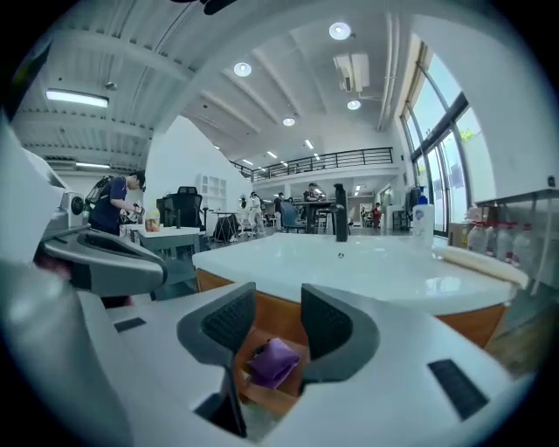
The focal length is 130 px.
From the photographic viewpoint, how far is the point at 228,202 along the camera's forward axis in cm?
447.2

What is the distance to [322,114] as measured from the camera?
5.423 meters

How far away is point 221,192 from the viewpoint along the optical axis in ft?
13.592

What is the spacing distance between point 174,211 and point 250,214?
218.9 centimetres

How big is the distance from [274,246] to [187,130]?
459.3 centimetres

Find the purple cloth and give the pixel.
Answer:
(272,362)

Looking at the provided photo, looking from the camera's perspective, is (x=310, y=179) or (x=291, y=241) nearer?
(x=291, y=241)

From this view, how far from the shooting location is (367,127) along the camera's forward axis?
182.58 inches

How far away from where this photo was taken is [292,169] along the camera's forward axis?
674.2cm

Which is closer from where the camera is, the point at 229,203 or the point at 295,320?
the point at 295,320

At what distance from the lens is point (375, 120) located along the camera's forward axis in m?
4.320

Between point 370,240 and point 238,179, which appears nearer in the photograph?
point 370,240

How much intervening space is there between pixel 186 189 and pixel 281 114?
660.4 centimetres

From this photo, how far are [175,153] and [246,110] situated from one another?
16.020 feet

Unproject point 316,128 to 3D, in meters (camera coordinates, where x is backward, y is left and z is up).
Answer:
(-5.823, -1.848, 4.731)

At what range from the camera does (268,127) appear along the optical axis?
6761mm

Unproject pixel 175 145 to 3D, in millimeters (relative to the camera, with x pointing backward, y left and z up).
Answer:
(-2621, 2769, 1986)

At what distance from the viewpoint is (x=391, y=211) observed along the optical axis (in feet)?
14.438
